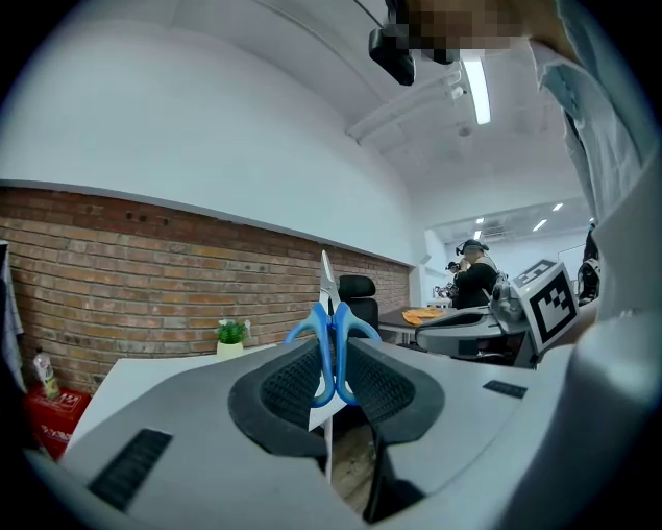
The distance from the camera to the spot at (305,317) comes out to 109 cm.
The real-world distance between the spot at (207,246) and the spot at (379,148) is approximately 279 cm.
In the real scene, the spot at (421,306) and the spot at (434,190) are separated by 224 cm, point to point.
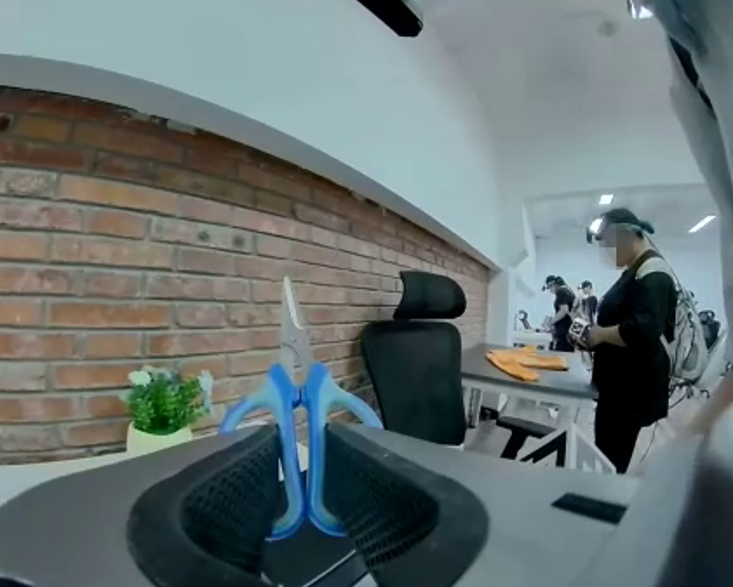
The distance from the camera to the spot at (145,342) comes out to 40 cm.
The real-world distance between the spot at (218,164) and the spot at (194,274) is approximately 28 cm.
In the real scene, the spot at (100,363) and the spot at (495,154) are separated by 347 cm, point to point.
